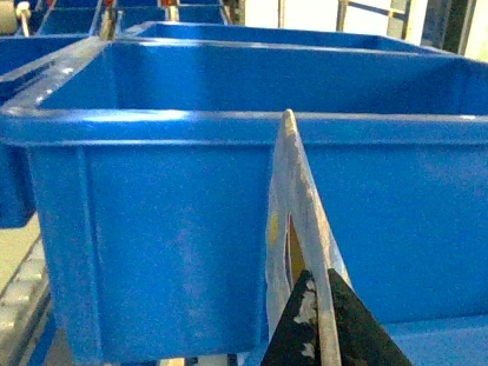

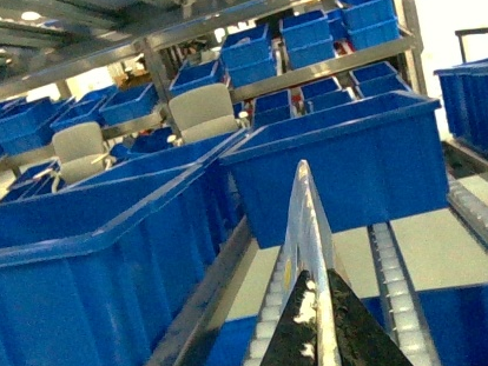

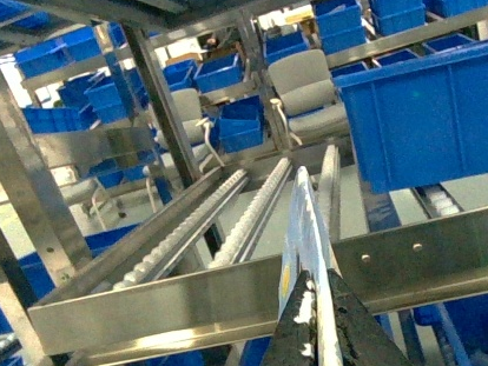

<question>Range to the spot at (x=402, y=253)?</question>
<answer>52.8 cm</answer>
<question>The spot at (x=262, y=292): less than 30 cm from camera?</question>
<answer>no</answer>
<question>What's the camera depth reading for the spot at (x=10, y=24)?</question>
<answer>119.1 cm</answer>
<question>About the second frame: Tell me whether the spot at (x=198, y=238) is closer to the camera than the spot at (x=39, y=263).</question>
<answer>no</answer>
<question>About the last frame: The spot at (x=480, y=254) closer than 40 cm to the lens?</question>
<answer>no</answer>
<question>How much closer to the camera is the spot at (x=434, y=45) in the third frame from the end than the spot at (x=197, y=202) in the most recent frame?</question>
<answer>40.4 cm</answer>
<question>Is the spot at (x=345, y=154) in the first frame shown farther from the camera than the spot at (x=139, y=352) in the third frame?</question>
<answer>no</answer>
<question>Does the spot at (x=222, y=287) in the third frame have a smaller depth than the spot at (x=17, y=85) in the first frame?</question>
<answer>no</answer>
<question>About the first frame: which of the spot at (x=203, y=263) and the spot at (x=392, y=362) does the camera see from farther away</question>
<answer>the spot at (x=203, y=263)</answer>
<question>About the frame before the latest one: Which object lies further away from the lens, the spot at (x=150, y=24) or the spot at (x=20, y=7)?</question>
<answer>the spot at (x=150, y=24)</answer>
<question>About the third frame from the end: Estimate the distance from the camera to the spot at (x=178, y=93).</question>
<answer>58.3 cm</answer>
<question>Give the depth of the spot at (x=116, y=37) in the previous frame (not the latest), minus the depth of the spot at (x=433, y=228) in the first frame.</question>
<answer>84.4 cm</answer>
